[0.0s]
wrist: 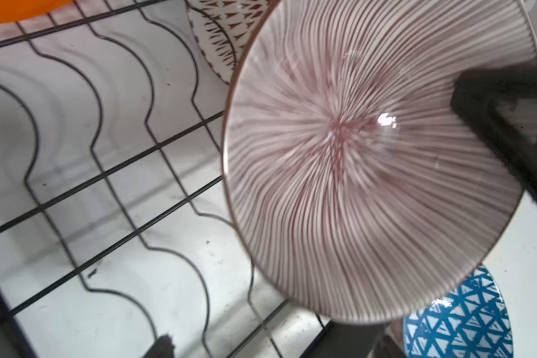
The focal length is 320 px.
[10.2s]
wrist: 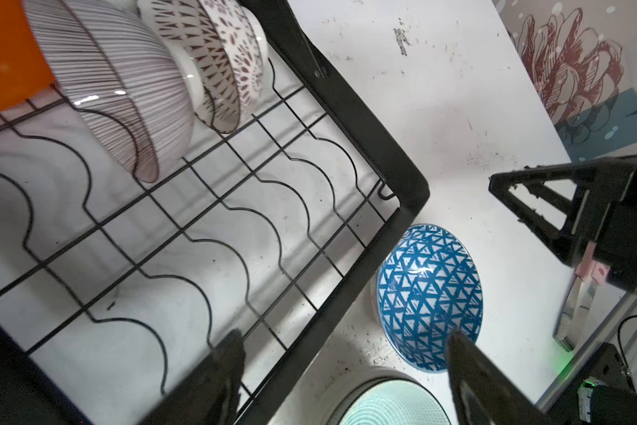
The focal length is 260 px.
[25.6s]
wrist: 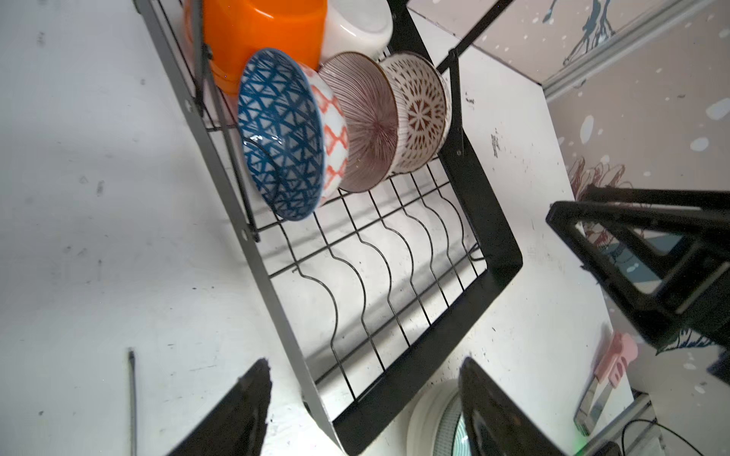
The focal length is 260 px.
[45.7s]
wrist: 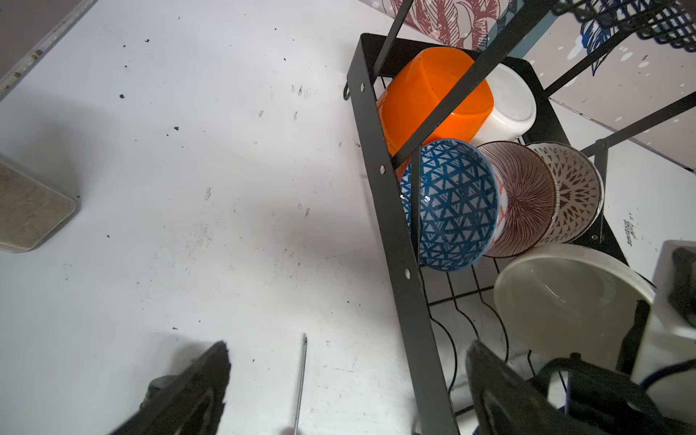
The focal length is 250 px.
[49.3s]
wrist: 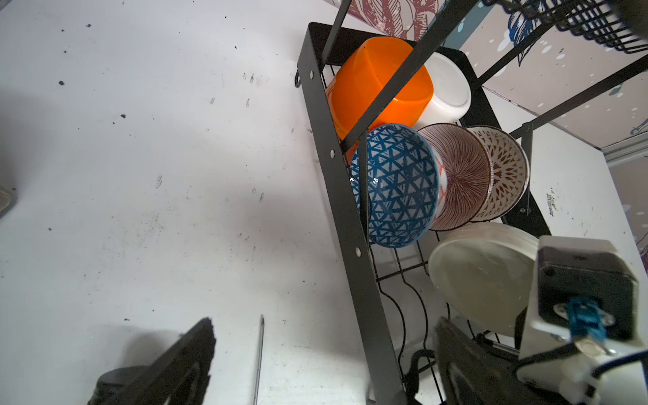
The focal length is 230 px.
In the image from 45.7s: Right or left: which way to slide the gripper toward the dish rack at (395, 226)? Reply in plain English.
Hmm, right.

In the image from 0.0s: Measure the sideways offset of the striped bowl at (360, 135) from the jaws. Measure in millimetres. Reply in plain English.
Something like 42 millimeters to the right.

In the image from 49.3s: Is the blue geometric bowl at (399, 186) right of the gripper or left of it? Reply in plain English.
Right, judging by the image.

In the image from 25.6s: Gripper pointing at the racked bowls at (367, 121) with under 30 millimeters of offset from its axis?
nope

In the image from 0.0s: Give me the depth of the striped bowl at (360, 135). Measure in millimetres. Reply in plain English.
I'd say 145 millimeters.

